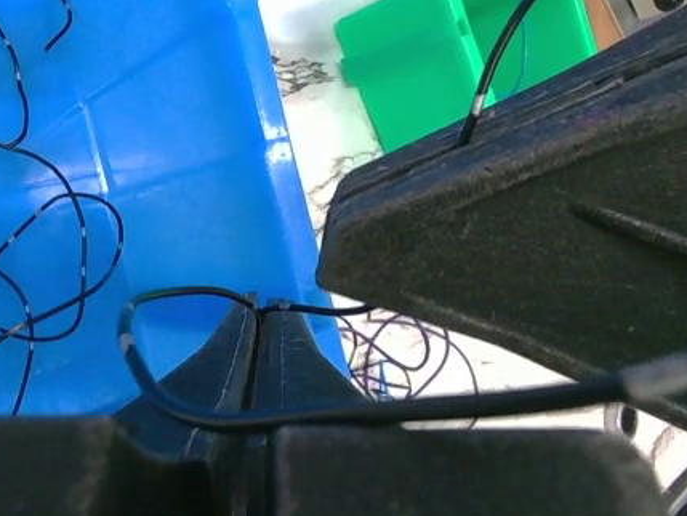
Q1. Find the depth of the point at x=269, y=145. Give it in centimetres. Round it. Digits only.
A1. 17

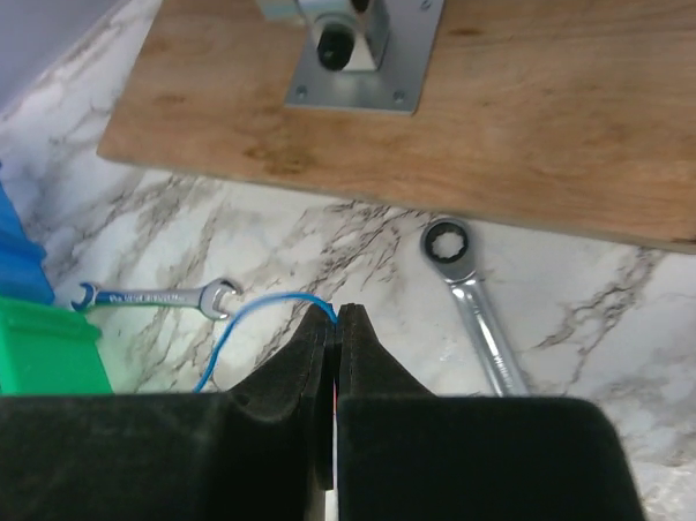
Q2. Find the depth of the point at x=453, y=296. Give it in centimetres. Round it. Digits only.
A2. 27

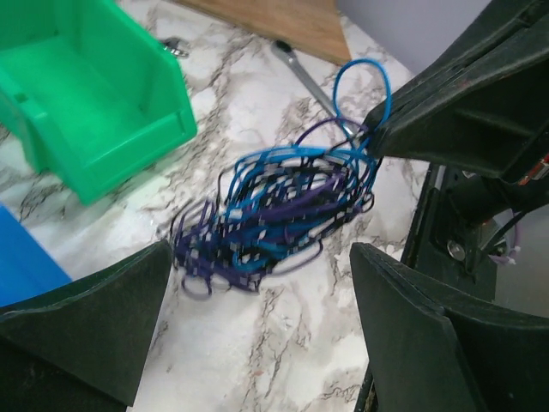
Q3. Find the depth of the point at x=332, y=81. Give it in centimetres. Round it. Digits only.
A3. 52

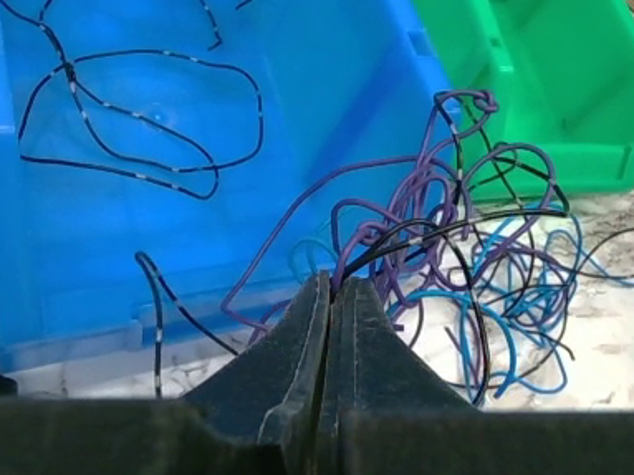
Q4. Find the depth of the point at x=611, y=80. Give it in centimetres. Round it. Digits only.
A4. 37

